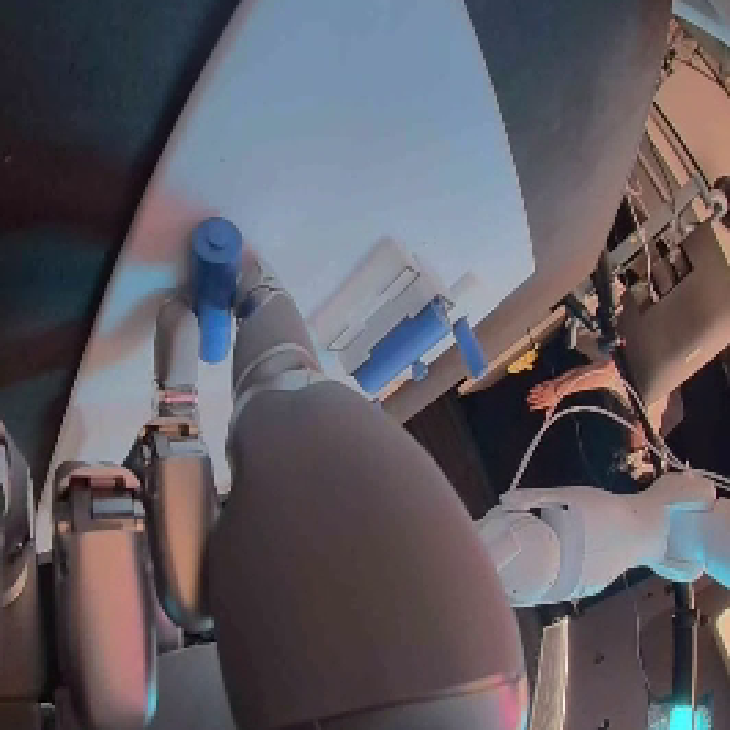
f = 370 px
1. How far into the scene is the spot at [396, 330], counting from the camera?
0.210 metres
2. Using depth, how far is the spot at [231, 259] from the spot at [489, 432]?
2.734 metres
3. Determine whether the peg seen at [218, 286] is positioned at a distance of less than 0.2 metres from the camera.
Yep
